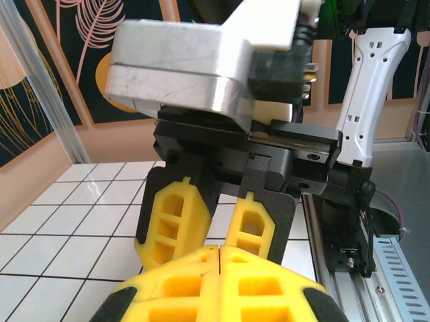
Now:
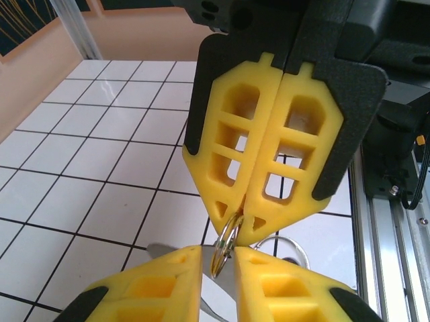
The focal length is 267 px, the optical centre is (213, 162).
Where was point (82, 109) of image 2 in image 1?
[69, 208]
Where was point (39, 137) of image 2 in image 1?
[26, 237]
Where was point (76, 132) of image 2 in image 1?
[60, 231]
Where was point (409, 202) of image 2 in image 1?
[365, 271]
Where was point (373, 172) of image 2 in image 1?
[331, 247]
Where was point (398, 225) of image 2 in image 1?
[361, 296]
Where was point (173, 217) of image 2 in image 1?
hidden
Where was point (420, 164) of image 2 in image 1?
[367, 234]
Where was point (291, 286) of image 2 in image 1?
on the gripper
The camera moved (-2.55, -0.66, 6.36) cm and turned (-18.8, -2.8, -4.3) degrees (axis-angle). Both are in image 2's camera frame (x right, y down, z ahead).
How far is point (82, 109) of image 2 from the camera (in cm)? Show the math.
Same point in image 1: (69, 208)
Lens distortion: small
With the camera's turn undone = (69, 208) rotated by (18.8, 2.8, 4.3) degrees = (85, 109)
Disparity in x = 85 - 82 = 3 px, too small to triangulate
Depth by eye: about 61.9 cm
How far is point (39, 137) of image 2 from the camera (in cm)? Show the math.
Same point in image 1: (26, 237)
Lens distortion: small
With the camera's turn undone = (26, 237) rotated by (18.8, 2.8, 4.3) degrees = (48, 134)
Disparity in x = 48 - 39 = 9 px, too small to triangulate
Depth by eye: about 57.0 cm
